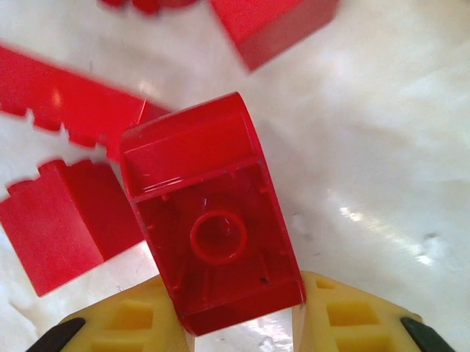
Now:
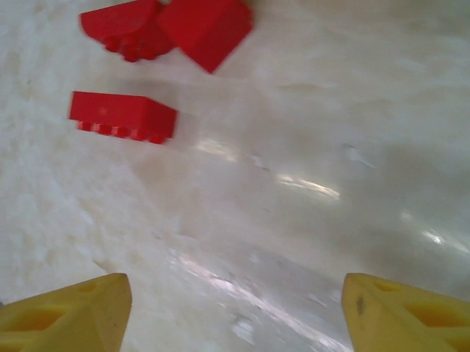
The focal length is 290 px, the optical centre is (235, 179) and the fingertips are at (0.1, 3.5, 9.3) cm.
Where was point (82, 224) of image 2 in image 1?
out of view
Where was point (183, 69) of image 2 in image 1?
[204, 49]
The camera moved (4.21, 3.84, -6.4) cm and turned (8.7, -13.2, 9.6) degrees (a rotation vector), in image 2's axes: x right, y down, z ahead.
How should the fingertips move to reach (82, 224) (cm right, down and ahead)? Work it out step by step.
Same point in image 1: out of view, so can't triangulate
Depth: about 22.2 cm
Right of the camera = (x - centre x) * depth / focal length = (82 - 235) * 22.2 / 290 = -11.7 cm
Down from the camera = (y - centre y) * depth / focal length = (224 - 179) * 22.2 / 290 = 3.4 cm
From the fingertips = (right, down, depth) - fingertips = (-11.7, 3.4, 22.2) - (0.1, 3.5, 9.3) = (-11.8, -0.1, 12.9) cm
Would closing now pinch that exact spot? no
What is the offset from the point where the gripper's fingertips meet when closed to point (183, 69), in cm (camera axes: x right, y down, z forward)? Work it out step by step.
Same point in image 1: (204, 49)
Lens distortion: small
With the camera's turn undone = (204, 49) rotated by (-8.7, 13.2, -9.6) degrees = (254, 100)
Disparity in x = 254 - 183 = 71 px
Pixels from centre = 254 - 235 = 19 px
Depth = (focal length * move right - pixels from centre * move ahead) / disparity = (290 * 4.21 - 19 * (-6.4)) / 71 = (1220.9 - (-121.6)) / 71 = 1342.5 / 71 = 18.9 cm
Right of the camera = (x - centre x) * depth / focal length = (183 - 235) * 18.9 / 290 = -3.4 cm
Down from the camera = (y - centre y) * depth / focal length = (69 - 179) * 18.9 / 290 = -7.2 cm
From the fingertips = (right, down, depth) - fingertips = (-3.4, -7.2, 18.9) - (0.1, 3.5, 9.3) = (-3.5, -10.7, 9.6) cm
Would closing now pinch that exact spot? no
